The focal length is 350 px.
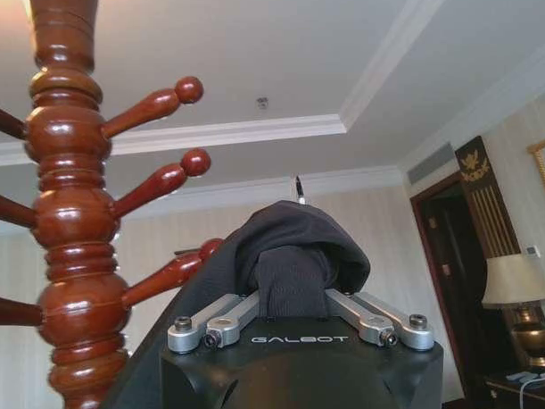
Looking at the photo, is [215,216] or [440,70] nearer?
[440,70]

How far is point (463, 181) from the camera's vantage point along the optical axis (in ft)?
9.819

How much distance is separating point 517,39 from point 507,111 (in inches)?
23.17

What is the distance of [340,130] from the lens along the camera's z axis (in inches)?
112.27

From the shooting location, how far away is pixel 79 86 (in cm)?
37.7

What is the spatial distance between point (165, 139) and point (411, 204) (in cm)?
267.1

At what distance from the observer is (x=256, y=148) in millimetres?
2877

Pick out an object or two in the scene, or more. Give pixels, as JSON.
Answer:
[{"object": "hanger", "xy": [67, 220]}]

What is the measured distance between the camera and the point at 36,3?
37.5cm

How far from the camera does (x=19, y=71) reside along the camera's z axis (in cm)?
174.2

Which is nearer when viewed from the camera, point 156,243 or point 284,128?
point 284,128

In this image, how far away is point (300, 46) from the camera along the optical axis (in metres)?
1.959

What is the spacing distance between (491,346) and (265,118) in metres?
3.071

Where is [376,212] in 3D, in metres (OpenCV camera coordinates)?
(1.125, 0.092, 3.793)

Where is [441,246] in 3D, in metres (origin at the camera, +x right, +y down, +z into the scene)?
(1.747, 0.439, 3.635)

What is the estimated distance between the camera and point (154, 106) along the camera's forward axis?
0.376 meters

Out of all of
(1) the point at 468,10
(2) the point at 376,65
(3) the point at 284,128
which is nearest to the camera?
(1) the point at 468,10

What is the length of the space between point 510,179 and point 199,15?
7.827 feet
